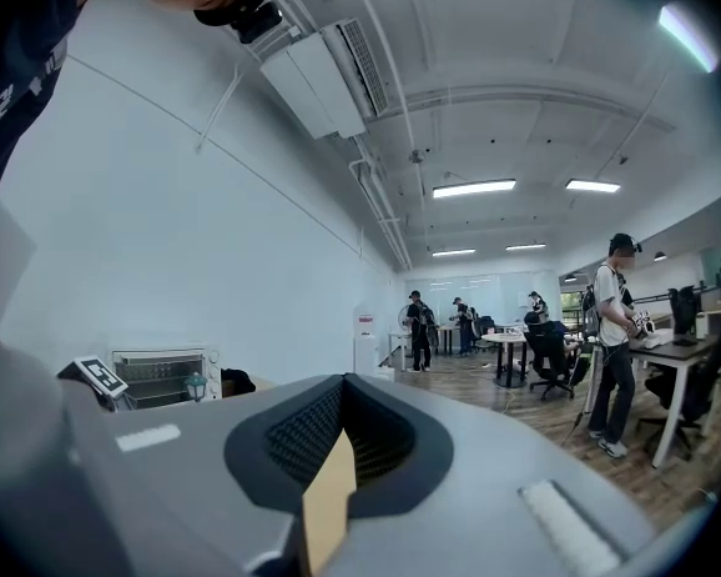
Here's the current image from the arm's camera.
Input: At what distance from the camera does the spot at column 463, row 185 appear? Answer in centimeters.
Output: 225.3 cm
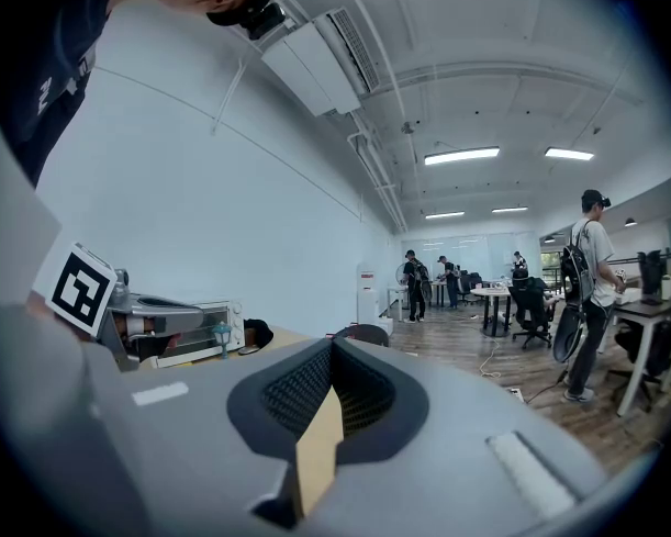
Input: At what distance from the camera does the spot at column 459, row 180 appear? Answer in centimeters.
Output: 366.3 cm
